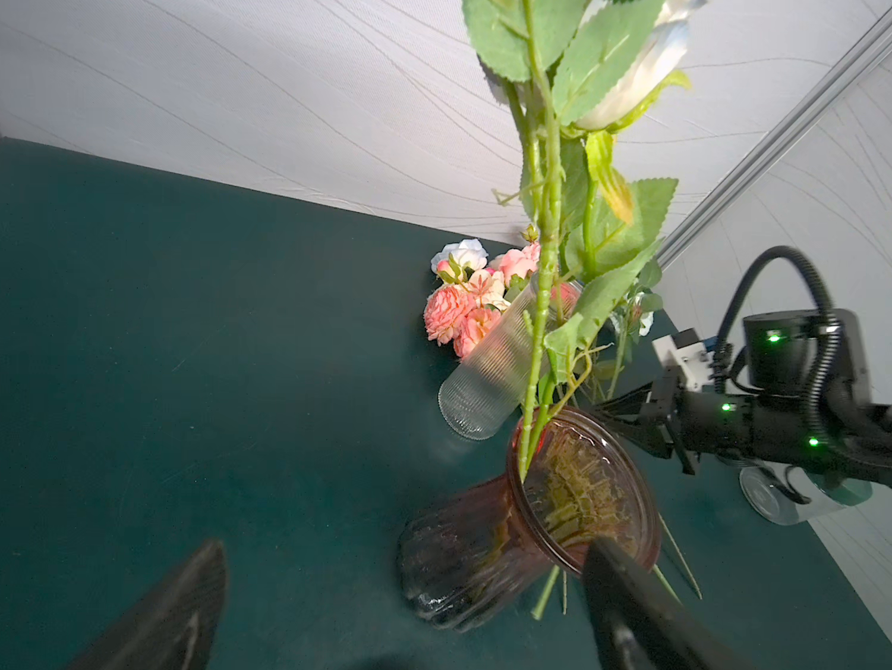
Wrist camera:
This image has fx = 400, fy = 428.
<question>If a vertical line through the gripper splits the frame and I delete the piece holding the vase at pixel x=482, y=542, is it the right or left piece that gets deleted?</question>
<answer>right</answer>
<question>Moving straight at a fixed speed, which of the vase or the coral bloom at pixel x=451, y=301 would take the camera more seconds to touch?</question>
<answer>the coral bloom</answer>
<question>If the arm drove the camera straight at either of the vase or the coral bloom at the same speed, which would leave more time to stop before impact?</question>
<answer>the coral bloom</answer>
<question>Scrolling through this picture from its upper end, which of the vase or the coral bloom do you come across first?</question>
<answer>the coral bloom</answer>
<question>Suppose the gripper grabbed at its current spot and missed the coral bloom; from the camera's view, was the coral bloom to the right or left of the miss?</question>
<answer>right</answer>
